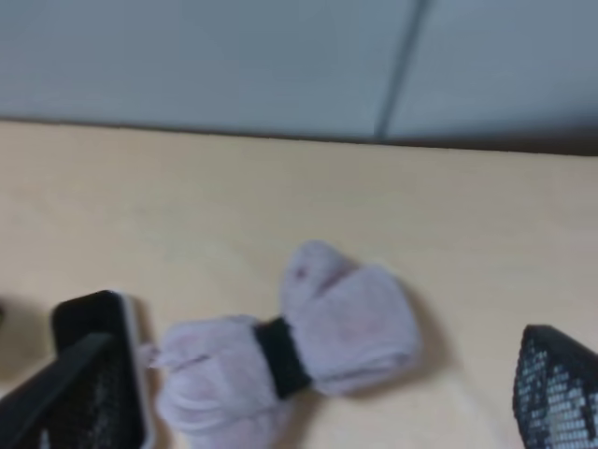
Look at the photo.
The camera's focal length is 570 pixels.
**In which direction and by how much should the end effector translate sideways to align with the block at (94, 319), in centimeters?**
Left 15.6 centimeters.

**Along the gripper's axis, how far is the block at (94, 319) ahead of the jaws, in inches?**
11.6 inches.

